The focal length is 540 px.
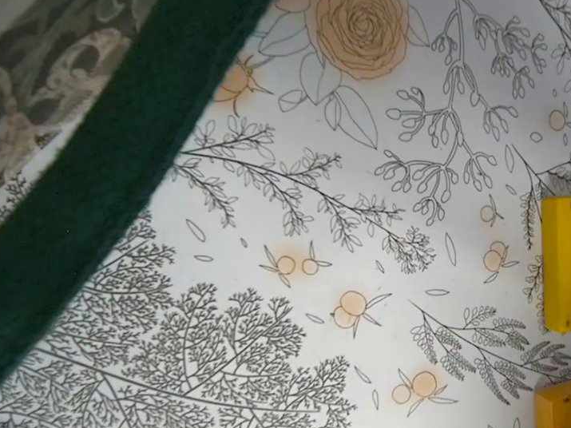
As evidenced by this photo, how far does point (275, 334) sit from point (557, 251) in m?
0.125

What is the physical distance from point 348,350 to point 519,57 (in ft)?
0.465

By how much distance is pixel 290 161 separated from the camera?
0.218 m

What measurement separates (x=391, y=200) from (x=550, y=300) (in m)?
0.087

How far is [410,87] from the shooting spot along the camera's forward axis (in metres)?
0.223

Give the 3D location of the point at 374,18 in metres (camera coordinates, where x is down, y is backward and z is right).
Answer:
(-0.072, -0.221, 0.037)

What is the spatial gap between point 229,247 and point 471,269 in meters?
0.100

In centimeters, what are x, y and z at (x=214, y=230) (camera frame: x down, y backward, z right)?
(0.6, -21.6, -2.3)

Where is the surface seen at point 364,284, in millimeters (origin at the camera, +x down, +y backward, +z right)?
(27, -223, 33)

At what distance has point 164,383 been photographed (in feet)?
0.707

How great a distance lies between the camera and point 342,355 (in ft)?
0.729

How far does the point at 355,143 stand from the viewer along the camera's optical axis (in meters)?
0.221

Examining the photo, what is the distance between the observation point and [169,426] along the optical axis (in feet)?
0.709

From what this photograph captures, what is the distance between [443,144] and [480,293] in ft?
0.212

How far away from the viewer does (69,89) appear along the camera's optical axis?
6.57 inches

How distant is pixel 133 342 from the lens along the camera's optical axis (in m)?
0.214

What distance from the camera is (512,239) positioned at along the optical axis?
0.230 meters

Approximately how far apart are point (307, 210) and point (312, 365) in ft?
0.191
